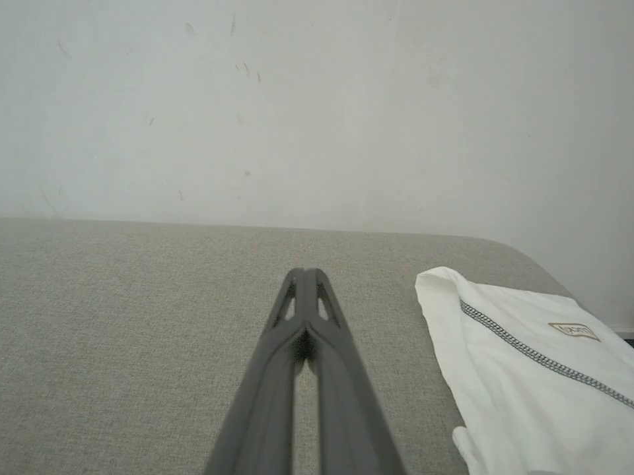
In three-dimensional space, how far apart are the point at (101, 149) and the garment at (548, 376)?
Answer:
around 66.3 cm
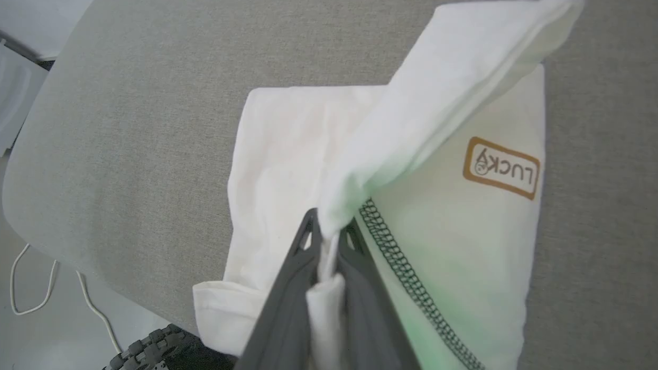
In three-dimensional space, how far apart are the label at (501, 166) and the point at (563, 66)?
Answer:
around 9.6 cm
